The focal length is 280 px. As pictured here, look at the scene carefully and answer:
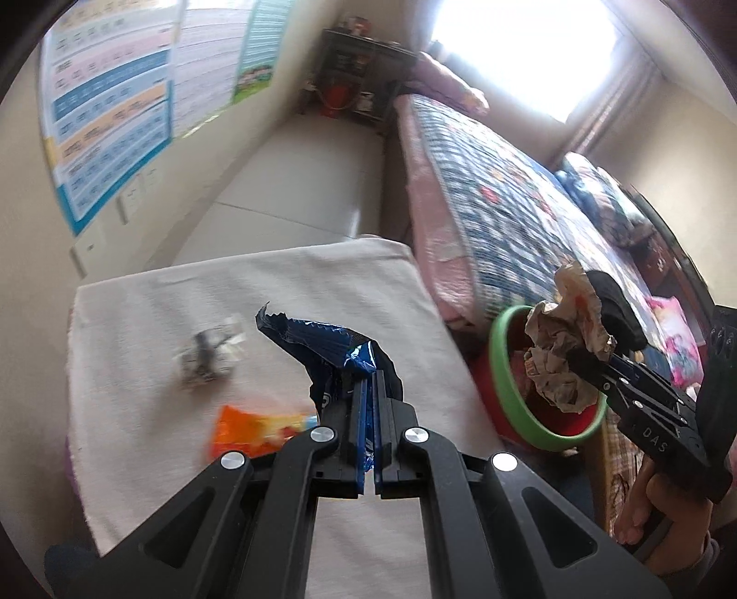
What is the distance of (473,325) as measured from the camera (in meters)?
0.435

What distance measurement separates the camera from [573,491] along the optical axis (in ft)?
0.956

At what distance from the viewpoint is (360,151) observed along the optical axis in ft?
5.308

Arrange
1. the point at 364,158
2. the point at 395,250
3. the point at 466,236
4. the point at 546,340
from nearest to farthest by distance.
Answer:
the point at 546,340
the point at 395,250
the point at 466,236
the point at 364,158

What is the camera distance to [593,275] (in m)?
0.594

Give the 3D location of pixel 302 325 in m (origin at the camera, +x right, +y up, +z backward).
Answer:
(-0.032, -0.007, -0.132)

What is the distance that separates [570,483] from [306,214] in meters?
1.217

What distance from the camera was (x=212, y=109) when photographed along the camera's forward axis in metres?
0.655

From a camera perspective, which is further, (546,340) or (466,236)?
(466,236)

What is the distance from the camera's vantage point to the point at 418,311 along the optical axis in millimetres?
422

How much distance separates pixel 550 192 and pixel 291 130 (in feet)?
5.237

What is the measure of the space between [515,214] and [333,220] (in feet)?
2.404

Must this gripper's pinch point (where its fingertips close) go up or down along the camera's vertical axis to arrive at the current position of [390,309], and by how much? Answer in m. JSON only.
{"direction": "up", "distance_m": 0.037}

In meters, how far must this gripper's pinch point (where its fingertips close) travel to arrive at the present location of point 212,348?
0.187

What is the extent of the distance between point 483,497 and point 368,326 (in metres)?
0.319

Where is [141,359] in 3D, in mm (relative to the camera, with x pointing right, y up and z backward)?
(-258, -55, -241)

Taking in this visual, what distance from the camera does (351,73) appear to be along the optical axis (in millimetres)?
1612

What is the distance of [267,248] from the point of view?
95.8 cm

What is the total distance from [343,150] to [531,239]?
1.339 meters

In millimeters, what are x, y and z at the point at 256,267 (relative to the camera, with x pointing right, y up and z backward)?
(-153, 59, -362)

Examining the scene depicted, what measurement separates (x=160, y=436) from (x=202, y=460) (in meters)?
0.053

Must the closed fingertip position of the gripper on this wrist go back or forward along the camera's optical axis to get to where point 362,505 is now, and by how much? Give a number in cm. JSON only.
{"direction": "forward", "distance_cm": 12.0}

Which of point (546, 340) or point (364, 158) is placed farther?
point (364, 158)

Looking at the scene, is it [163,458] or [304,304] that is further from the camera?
[304,304]

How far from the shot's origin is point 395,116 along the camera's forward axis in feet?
5.482

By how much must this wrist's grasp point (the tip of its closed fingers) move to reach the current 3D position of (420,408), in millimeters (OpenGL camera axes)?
(65, -88, -206)

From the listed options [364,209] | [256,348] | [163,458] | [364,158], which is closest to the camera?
[163,458]
